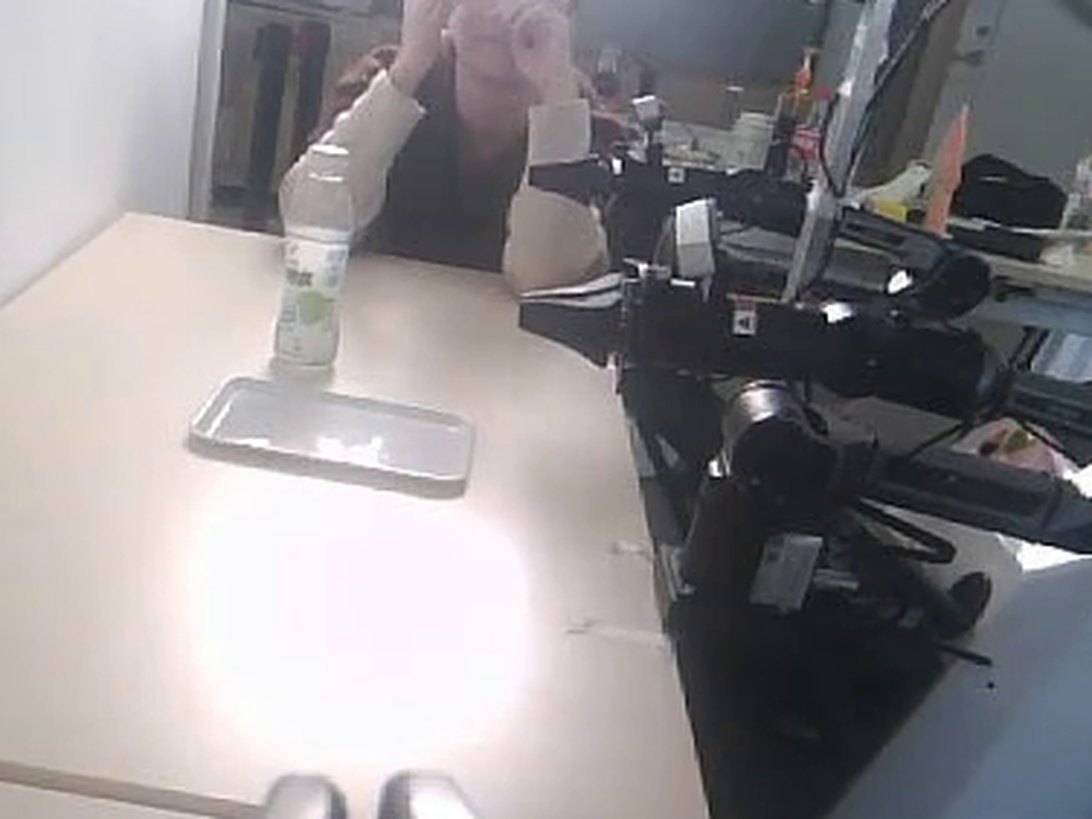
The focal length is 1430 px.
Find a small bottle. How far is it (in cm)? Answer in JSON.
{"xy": [318, 222], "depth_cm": 85.8}
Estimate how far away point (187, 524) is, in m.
0.696
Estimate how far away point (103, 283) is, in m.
1.010
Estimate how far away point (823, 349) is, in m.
0.671
